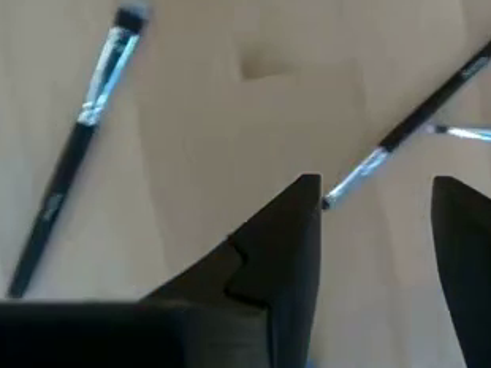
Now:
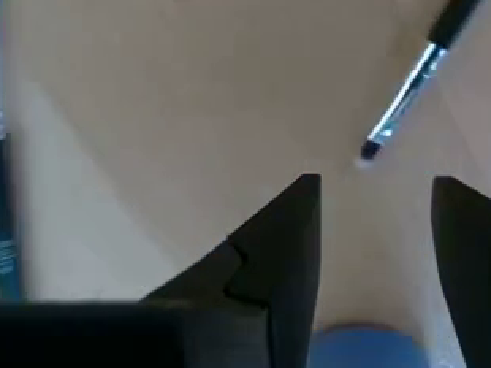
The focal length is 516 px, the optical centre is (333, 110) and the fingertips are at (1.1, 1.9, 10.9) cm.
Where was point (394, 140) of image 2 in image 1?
[340, 203]
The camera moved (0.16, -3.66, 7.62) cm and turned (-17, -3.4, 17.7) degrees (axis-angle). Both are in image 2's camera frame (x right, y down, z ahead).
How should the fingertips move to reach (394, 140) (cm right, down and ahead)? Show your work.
In image 1: (340, 203)
Lens distortion: small
With the camera's turn undone = (340, 203) rotated by (17, 3.4, -17.7) degrees = (375, 40)
Shift in y = 40 - 140 = -100 px
Pixels from centre = 40 - 110 = -70 px
Depth = (focal length * move down - pixels from centre * move ahead) / shift = (516 * (-3.66) - (-70) * 7.62) / (-100) = (-1888.56 - (-533.4)) / (-100) = -1355.16 / (-100) = 13.6 cm
Right of the camera = (x - centre x) * depth / focal length = (394 - 333) * 13.6 / 516 = 1.6 cm
Down from the camera = (y - centre y) * depth / focal length = (140 - 110) * 13.6 / 516 = 0.8 cm
From the fingertips = (right, down, depth) - fingertips = (1.6, 0.8, 13.6) - (1.1, 1.9, 10.9) = (0.5, -1.1, 2.7) cm
Between the fingers? no
